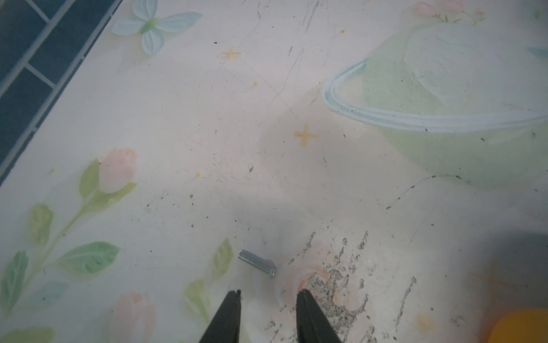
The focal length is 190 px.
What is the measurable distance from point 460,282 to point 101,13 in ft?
1.80

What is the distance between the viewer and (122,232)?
0.17 metres

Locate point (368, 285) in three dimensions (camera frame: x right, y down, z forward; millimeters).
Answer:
(79, 75, 151)

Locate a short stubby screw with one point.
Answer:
[257,263]

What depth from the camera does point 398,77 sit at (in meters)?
0.21

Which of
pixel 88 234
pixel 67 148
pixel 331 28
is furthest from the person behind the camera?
pixel 331 28

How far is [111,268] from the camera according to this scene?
0.534 ft

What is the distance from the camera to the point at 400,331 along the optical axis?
142 millimetres

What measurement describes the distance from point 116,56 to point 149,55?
0.04 metres

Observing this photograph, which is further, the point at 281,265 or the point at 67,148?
the point at 67,148

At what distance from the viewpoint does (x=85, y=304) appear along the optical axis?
0.509ft

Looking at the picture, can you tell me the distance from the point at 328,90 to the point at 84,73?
29.1 centimetres

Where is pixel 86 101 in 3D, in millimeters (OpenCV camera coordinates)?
(-208, -89, 220)

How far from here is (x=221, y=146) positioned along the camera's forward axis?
19.4 cm

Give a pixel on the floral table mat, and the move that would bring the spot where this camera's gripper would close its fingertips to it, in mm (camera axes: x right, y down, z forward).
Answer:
[177, 133], offset (-94, -99, 105)

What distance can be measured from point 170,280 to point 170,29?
28.0cm

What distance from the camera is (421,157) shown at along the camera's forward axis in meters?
0.18

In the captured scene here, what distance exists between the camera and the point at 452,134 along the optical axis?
186mm

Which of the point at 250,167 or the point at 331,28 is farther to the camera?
the point at 331,28
